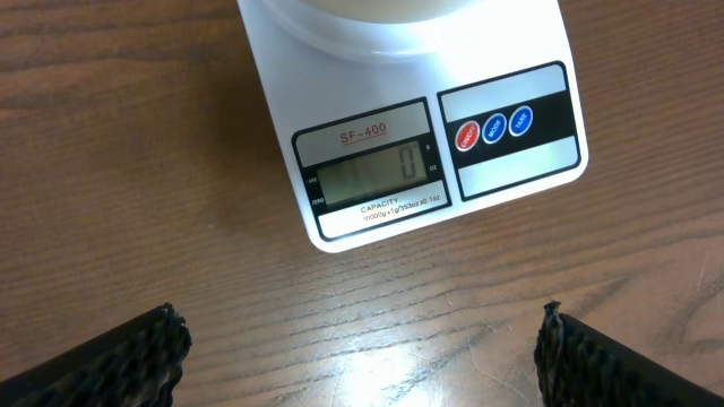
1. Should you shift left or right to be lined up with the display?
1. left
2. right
2
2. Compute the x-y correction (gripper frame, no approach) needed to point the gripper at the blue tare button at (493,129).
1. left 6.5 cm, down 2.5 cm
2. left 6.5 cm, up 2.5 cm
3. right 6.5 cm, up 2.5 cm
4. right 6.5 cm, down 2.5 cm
3
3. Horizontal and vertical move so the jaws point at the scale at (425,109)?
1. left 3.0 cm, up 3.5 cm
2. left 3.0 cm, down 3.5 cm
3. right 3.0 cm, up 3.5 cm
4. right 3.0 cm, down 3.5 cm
3
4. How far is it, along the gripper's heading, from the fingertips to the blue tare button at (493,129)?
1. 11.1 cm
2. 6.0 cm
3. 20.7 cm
1
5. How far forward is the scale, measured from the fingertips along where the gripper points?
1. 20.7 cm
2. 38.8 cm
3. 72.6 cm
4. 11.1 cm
4
